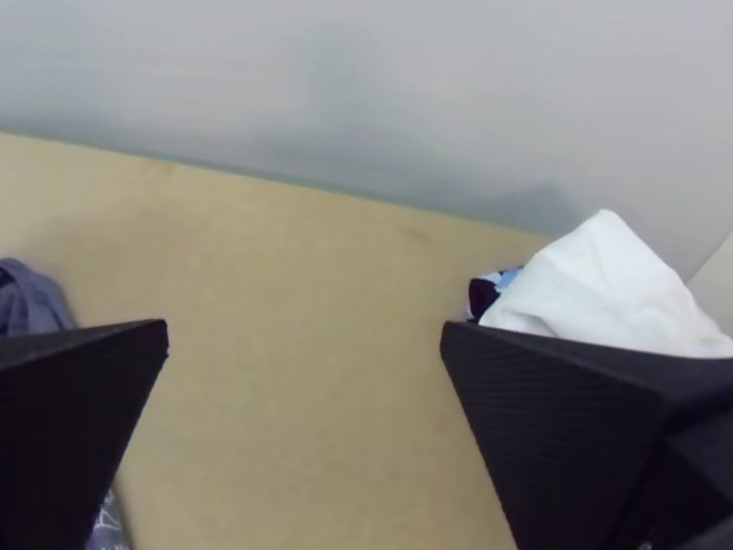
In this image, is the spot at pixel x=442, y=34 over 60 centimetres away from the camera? No.
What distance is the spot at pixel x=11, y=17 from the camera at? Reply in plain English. In camera coordinates, the spot at pixel x=11, y=17 has a depth of 34.7 centimetres.
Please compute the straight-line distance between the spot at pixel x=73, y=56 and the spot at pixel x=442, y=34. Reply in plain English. As the crow flies, the spot at pixel x=73, y=56 to the spot at pixel x=442, y=34 is 42.9 centimetres.
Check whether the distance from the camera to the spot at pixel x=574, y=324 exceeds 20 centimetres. Yes.
